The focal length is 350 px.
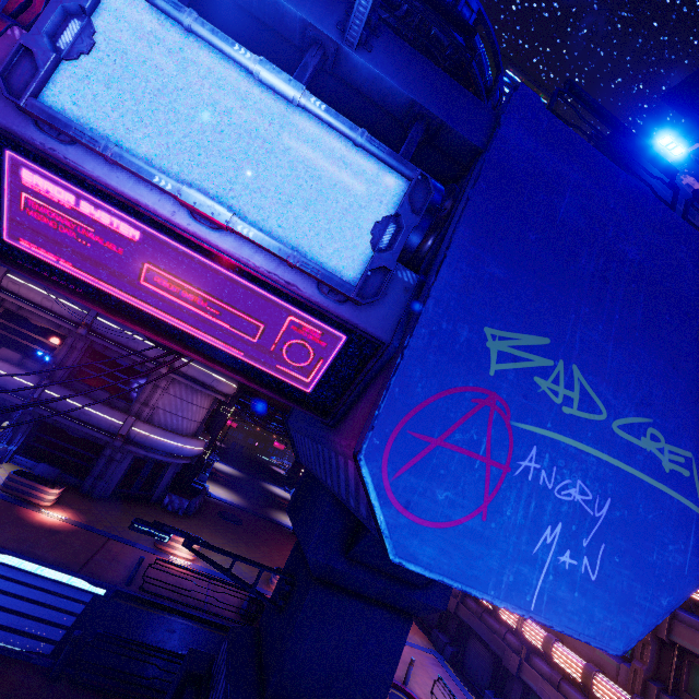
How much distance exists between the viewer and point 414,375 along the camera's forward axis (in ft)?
12.2

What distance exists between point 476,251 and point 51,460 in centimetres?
2526

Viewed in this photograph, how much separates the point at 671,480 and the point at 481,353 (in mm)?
3267

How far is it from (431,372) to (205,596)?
1728 cm

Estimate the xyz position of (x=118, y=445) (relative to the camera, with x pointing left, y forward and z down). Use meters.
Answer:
(13.14, 19.88, 5.43)

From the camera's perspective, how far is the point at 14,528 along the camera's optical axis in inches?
548

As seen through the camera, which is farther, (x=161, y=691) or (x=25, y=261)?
(x=161, y=691)

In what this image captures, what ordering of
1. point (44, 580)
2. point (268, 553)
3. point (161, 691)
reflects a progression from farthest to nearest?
point (268, 553) > point (44, 580) > point (161, 691)

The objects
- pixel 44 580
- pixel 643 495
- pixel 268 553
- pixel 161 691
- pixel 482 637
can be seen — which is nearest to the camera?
pixel 643 495

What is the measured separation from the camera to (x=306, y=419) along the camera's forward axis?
6.80 m

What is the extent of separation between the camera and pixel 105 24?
3.15 m

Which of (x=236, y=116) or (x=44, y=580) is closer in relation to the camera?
(x=236, y=116)

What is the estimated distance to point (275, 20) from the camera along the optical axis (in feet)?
13.9

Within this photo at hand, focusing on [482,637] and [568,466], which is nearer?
[568,466]

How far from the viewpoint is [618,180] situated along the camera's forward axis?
203 inches

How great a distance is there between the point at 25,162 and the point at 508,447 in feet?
18.8

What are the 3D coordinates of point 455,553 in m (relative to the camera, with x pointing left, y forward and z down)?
(-1.09, 3.57, 2.08)

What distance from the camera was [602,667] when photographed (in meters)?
13.7

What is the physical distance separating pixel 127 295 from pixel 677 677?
20.2 metres

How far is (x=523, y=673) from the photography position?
16109mm

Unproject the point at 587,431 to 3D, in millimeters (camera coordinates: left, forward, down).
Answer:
(-2926, 4305, 1016)

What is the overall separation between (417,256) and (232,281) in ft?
7.88

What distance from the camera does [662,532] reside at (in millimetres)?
4438
